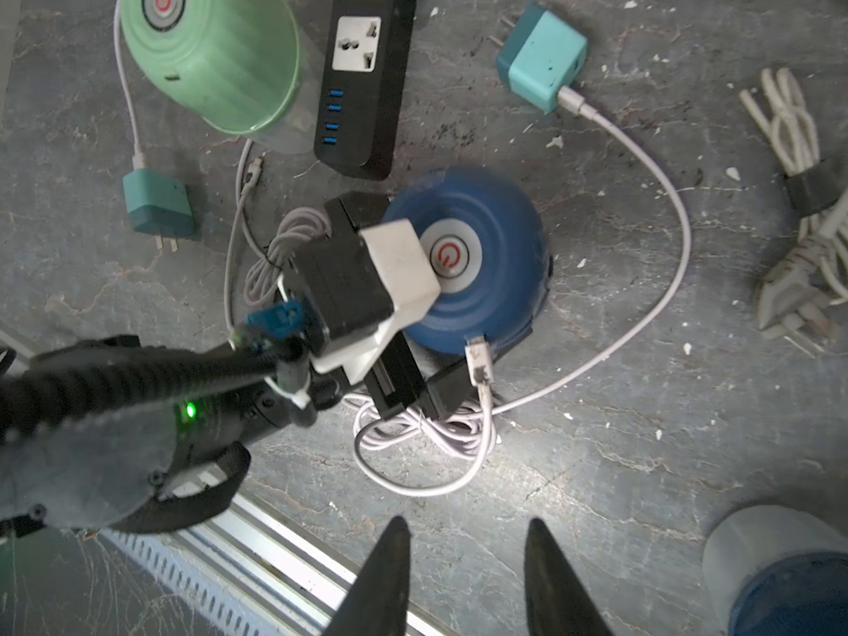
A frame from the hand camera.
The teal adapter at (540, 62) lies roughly 0.248 meters from the fingertips.
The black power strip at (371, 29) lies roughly 0.303 meters from the fingertips.
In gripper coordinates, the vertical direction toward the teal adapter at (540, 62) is up.
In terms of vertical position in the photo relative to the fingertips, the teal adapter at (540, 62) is further up.
